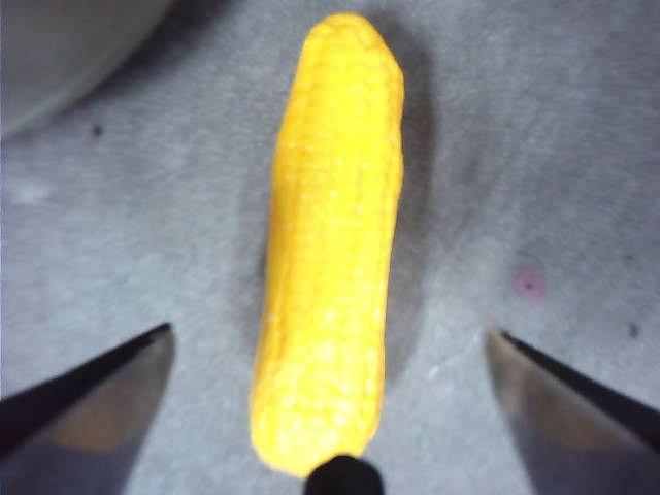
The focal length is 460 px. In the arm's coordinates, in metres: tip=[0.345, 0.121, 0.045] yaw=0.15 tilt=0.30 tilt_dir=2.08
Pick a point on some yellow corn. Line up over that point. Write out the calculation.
Yellow corn: pixel (337, 169)
Where the gripper would land: (337, 335)
Offset right in the picture: about -0.001 m
Offset up in the picture: about 0.048 m
Picture right, in the arm's axes = (cos(yaw), sin(yaw)) = (cos(0.15), sin(0.15)) = (0.989, 0.149)
Picture up, in the arm's axes = (-sin(yaw), cos(yaw)) = (-0.149, 0.989)
Move = offset right * picture right + offset up * picture up = -0.001 * (0.989, 0.149) + 0.048 * (-0.149, 0.989) = (-0.008, 0.047) m
Goal = tip + move = (0.345, 0.121) + (-0.008, 0.047) = (0.337, 0.168) m
Length of the move = sqrt((-0.008)^2 + 0.047^2) = 0.048 m
Lined up before the move (within 0.02 m)? 0.048 >= 0.02, so no
